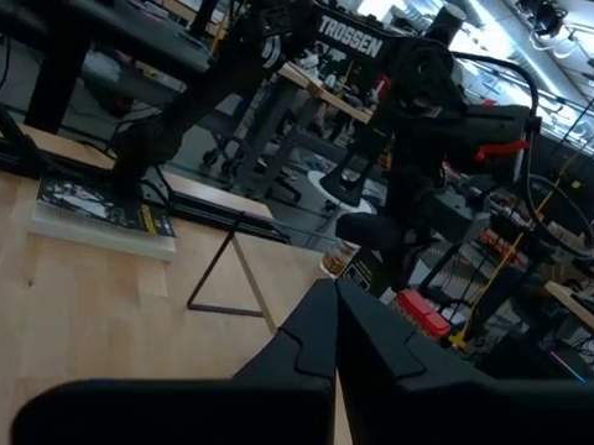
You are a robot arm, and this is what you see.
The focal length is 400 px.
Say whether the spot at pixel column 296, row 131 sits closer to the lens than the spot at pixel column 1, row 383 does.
No.

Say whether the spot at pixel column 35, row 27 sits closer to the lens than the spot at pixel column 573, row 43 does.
Yes.

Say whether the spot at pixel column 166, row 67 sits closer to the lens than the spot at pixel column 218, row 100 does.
No.

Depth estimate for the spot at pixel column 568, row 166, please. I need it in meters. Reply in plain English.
Relative to the camera, the spot at pixel column 568, row 166 sits at a depth of 2.443 m.

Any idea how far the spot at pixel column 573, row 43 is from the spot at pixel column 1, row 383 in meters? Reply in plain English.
Between the spot at pixel column 573, row 43 and the spot at pixel column 1, row 383, the distance is 6.420 m.

